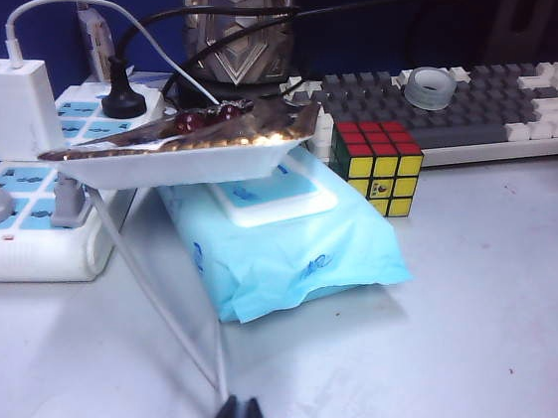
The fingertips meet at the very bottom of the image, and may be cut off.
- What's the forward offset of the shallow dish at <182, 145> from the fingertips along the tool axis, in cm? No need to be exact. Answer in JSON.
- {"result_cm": 14}
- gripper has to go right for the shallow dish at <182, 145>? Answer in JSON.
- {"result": false}
